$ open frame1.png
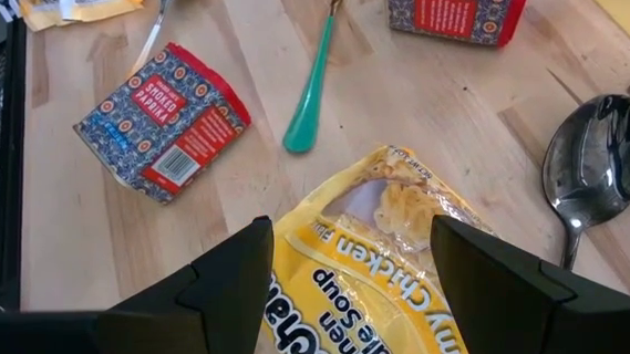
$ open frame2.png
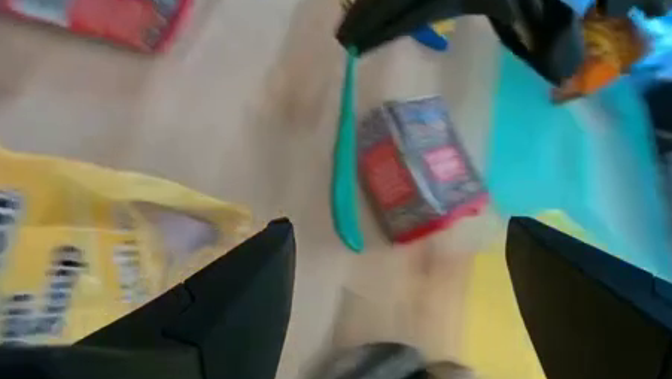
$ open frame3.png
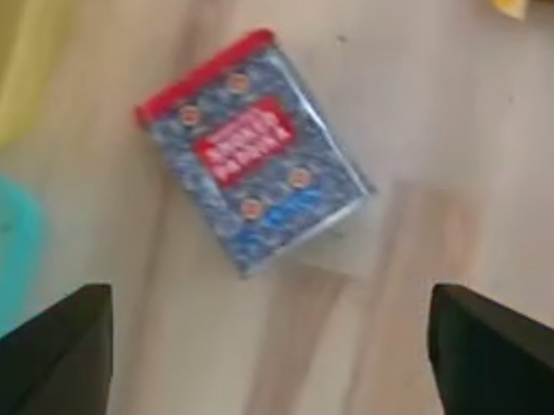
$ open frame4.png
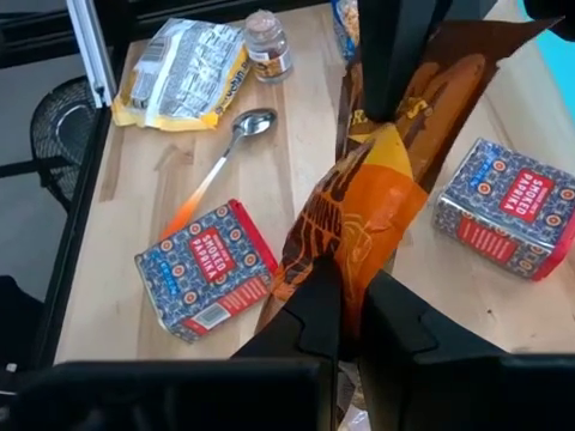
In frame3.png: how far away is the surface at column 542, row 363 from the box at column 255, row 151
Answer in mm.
207
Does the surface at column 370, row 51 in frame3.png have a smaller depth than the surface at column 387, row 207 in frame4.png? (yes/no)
no
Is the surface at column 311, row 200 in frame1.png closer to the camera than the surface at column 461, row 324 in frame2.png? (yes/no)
yes
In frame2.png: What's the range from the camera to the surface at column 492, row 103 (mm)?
452
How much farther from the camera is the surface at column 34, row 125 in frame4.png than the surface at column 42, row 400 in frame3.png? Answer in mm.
952
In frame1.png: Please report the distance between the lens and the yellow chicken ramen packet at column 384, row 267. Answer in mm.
156
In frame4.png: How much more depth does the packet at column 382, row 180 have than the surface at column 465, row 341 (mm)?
28
